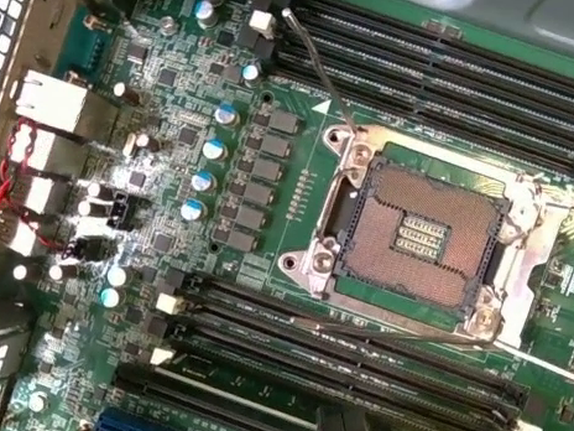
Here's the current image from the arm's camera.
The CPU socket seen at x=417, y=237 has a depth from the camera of 201 millimetres.
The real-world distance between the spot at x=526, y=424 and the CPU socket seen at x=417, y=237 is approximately 83 millimetres.
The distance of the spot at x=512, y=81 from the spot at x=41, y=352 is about 231 millimetres.
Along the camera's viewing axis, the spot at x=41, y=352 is 211 millimetres out.
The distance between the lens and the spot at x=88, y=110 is 190 millimetres.
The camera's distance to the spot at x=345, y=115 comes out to 199 millimetres.
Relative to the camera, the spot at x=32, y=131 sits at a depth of 186 millimetres.
